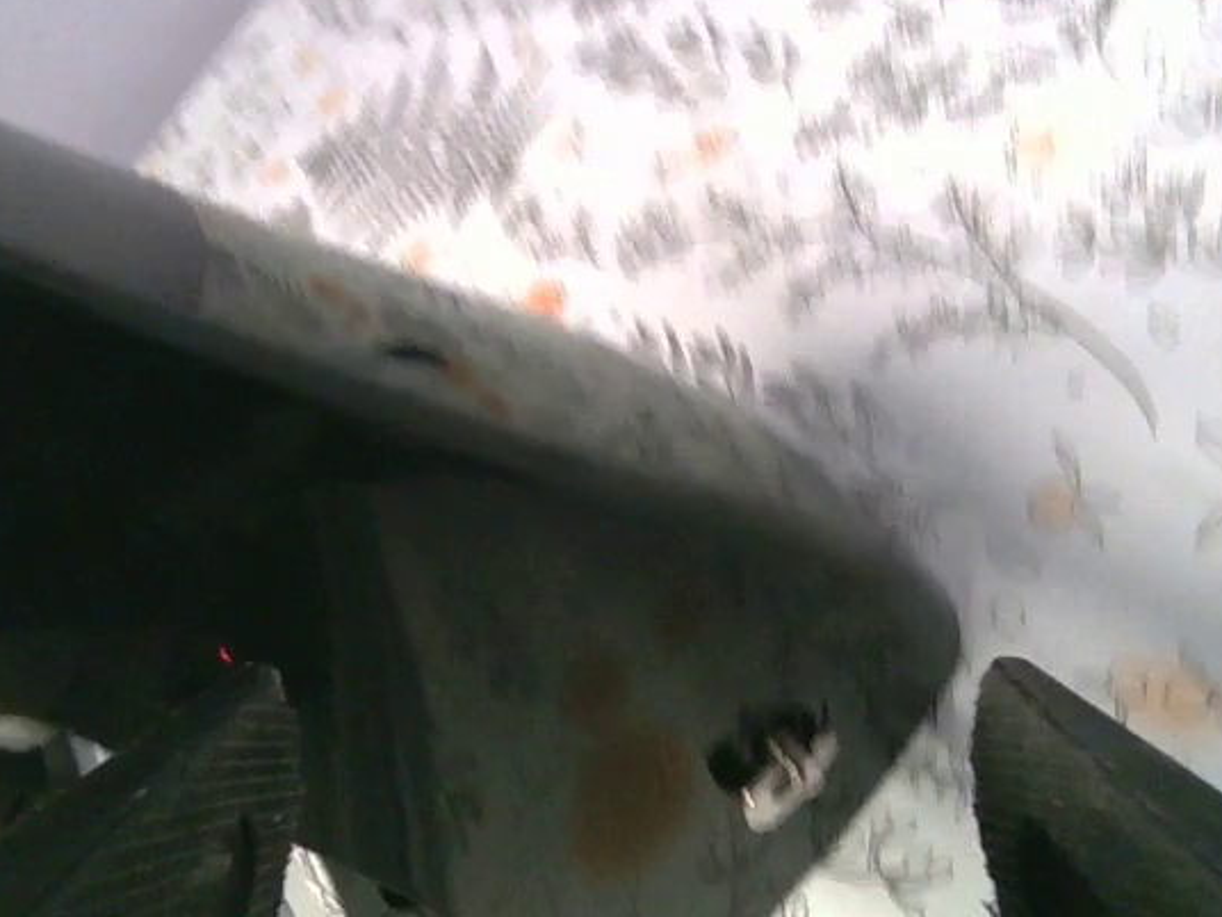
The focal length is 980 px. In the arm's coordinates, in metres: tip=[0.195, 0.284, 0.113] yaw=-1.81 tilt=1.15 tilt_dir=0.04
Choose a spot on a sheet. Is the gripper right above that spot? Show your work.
Sheet: pixel (1043, 158)
Spot straight below the gripper: (971, 881)
Error right in the picture ≈ 0.047 m
Error up in the picture ≈ 0.145 m
Picture right, in the arm's axes = (cos(yaw), sin(yaw)) = (cos(-1.81), sin(-1.81)) = (-0.237, -0.972)
Picture up, in the arm's axes = (-sin(yaw), cos(yaw)) = (0.972, -0.237)
Move = error right * picture right + error up * picture up = 0.047 * (-0.237, -0.972) + 0.145 * (0.972, -0.237) = (0.130, -0.080) m
Goal = tip + move = (0.195, 0.284) + (0.130, -0.080) = (0.325, 0.204) m
Distance to move = sqrt(0.130^2 + (-0.080)^2) = 0.153 m
Lined up (within 0.02 m)? 0.153 >= 0.02, so no
